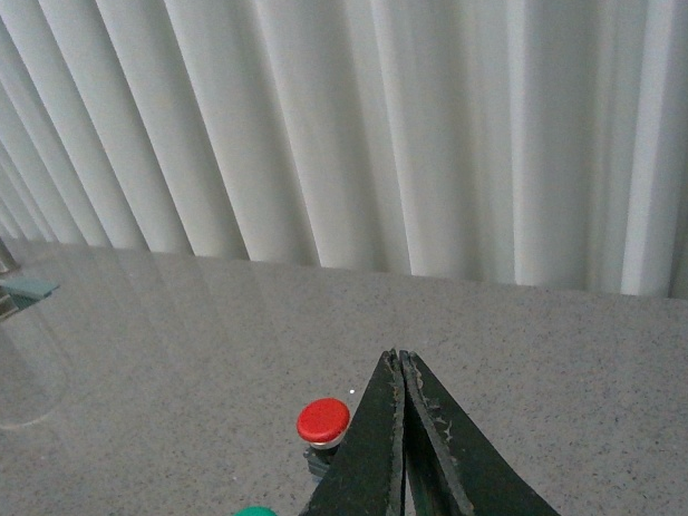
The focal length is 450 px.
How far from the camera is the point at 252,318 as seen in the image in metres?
0.595

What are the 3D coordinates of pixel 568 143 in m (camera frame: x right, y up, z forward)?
(0.242, 0.124, 0.477)

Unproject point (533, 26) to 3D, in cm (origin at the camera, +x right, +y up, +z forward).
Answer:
(18.4, 22.5, 42.8)

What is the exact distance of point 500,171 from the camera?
0.535m

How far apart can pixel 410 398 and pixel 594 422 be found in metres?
0.341

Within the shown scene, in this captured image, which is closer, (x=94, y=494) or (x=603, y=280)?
(x=94, y=494)

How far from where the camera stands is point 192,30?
594mm

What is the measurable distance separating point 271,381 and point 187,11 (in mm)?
485

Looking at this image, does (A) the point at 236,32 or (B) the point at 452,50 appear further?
(A) the point at 236,32

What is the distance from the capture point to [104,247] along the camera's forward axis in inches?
39.40

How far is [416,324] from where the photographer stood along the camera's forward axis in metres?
0.511

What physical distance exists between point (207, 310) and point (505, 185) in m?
0.437

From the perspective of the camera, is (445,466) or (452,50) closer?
(445,466)

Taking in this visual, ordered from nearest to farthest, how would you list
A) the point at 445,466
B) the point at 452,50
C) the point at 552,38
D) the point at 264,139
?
1. the point at 445,466
2. the point at 552,38
3. the point at 452,50
4. the point at 264,139

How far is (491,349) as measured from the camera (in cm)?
44.9

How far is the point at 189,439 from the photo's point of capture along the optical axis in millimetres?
420

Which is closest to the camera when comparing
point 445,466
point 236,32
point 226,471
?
point 445,466

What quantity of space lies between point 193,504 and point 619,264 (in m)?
0.508

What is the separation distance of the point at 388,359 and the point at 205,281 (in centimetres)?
68.5

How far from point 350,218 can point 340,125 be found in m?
0.138

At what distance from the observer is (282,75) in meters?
0.580

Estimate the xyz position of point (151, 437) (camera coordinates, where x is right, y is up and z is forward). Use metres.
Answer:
(-0.190, -0.177, 0.434)

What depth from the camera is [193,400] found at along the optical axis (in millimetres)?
470
